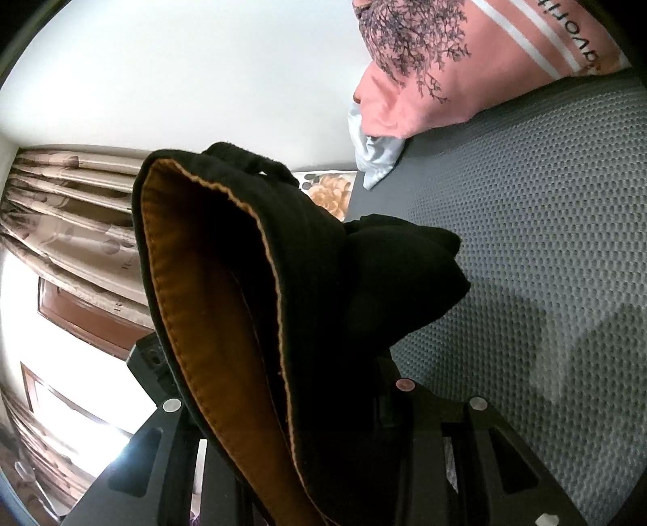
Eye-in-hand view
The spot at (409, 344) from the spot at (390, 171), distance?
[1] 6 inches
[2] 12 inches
[2]
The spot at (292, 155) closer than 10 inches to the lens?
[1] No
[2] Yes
[1]
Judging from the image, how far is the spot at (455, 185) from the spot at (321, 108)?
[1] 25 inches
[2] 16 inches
[2]
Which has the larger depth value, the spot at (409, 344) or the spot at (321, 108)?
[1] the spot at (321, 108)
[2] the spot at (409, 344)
[1]
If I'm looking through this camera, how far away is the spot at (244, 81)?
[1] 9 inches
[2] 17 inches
[2]
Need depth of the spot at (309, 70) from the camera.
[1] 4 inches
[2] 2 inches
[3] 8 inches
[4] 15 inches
[4]
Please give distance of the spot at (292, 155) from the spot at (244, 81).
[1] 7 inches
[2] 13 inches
[2]
